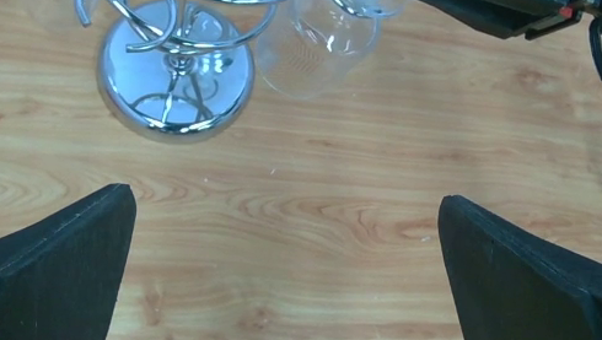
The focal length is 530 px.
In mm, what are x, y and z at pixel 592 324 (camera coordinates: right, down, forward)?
(41, 22, 76)

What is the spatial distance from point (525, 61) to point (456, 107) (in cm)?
12.6

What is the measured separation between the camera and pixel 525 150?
59.8 centimetres

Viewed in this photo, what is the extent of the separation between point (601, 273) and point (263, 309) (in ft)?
1.299

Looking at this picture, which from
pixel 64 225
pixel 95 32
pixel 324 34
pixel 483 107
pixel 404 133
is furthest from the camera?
pixel 483 107

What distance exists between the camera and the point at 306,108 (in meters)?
0.535

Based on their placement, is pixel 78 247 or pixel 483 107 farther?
pixel 483 107

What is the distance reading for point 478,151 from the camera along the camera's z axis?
58.0cm

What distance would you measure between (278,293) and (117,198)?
1.157ft

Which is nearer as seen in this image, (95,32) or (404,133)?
(95,32)

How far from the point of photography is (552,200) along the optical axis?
589mm

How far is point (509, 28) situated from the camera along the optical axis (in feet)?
1.060

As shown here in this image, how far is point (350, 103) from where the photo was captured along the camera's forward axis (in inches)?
21.73

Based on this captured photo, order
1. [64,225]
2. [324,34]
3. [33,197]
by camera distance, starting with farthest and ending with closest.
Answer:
[33,197] > [324,34] > [64,225]

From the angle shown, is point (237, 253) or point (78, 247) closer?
point (78, 247)

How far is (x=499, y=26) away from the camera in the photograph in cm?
32.3

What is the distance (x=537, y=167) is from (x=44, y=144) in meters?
0.506

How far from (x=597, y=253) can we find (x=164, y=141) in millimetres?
472

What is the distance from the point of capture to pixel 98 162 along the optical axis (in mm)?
461

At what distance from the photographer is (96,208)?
12.3 centimetres

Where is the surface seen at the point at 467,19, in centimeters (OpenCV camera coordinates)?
(10.3, -9.3, 32.4)

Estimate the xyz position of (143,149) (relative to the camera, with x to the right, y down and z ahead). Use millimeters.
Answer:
(-143, -19, 475)

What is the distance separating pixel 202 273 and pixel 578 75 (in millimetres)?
516
